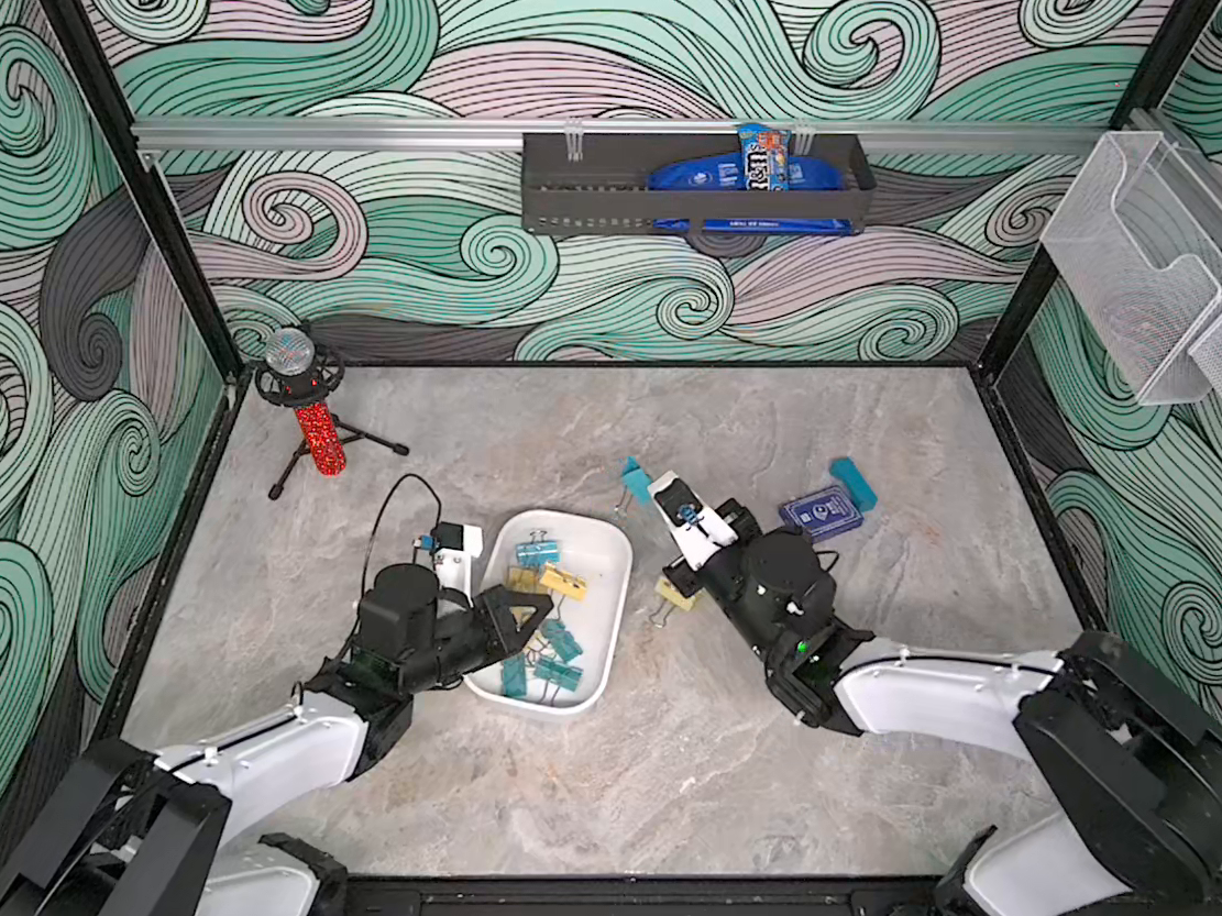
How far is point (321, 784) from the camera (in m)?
0.594
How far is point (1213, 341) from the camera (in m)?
0.736
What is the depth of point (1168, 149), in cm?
86.3
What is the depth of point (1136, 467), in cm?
96.4
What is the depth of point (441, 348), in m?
1.245
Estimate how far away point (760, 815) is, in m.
0.820
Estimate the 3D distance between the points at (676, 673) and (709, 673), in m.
0.038
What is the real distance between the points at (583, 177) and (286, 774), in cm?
72.1
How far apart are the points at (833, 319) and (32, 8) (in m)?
1.069
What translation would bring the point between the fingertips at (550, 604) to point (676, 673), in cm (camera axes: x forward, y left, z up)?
7.2, -14.3, -9.5
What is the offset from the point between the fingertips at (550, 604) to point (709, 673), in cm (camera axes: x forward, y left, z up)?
7.1, -18.1, -9.5
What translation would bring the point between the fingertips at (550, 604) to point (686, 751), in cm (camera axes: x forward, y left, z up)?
1.5, -14.7, -16.2
